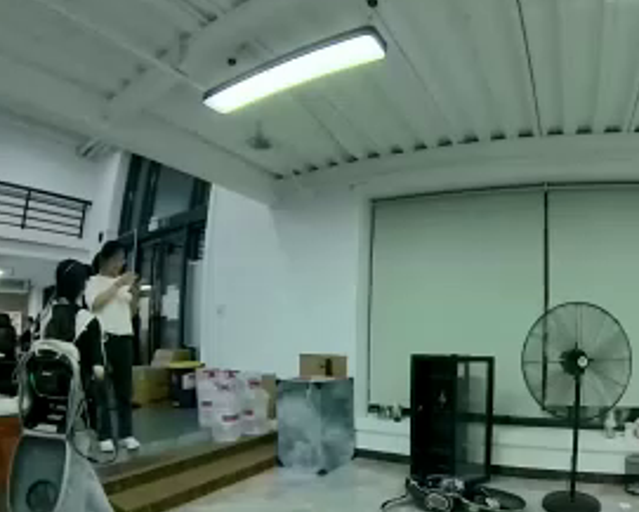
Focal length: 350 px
[request] Is point (336, 274) in excess of 5 meters from the lens?
Options: Yes | No
[reply] No
[request] Which is further off, point (583, 100) or point (333, 298)?
Options: point (583, 100) | point (333, 298)
[reply] point (333, 298)
[request] Tell me the distance from the viewpoint to point (435, 232).
Options: 7.5 meters | 35.9 meters | 16.5 meters | 3.5 meters
[reply] 3.5 meters
[request] How far from the camera would you say point (578, 133) is?
Options: 1.5 meters | 2.5 meters | 4.3 meters | 7.4 meters
[reply] 2.5 meters
[request] Am I right that point (458, 397) is closer to the camera than point (274, 227), or not?
Options: No | Yes
[reply] Yes
[request] Based on this photo, what's the distance between point (435, 232) and point (583, 100)?
Options: 5.4 meters | 1.8 meters | 3.1 meters | 1.0 meters
[reply] 1.8 meters
